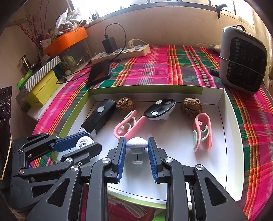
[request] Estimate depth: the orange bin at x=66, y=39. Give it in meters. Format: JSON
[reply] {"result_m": 0.310}
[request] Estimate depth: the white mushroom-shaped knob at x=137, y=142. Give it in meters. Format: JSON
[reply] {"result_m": 0.112}
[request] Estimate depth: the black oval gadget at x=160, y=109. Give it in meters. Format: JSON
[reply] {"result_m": 0.134}
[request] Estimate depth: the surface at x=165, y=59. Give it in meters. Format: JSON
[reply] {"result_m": 0.280}
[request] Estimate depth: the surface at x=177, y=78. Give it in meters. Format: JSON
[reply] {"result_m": 0.206}
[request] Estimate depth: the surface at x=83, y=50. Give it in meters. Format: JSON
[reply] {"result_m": 0.456}
